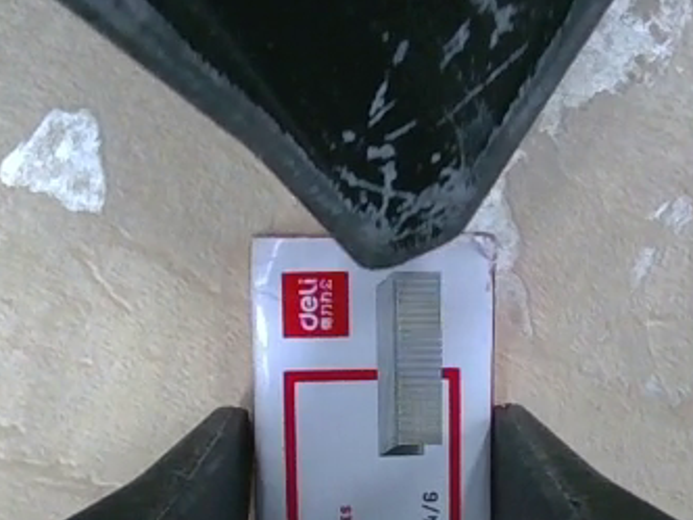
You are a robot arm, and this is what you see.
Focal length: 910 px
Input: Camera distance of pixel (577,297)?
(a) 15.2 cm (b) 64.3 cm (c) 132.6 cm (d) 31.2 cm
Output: a
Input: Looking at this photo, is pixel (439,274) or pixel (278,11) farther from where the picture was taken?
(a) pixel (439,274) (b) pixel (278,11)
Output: a
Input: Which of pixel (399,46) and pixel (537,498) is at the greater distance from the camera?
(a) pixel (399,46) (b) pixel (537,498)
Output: b
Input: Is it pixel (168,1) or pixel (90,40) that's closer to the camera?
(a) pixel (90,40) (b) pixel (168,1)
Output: b
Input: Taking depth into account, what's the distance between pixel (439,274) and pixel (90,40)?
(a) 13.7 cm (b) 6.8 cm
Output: b
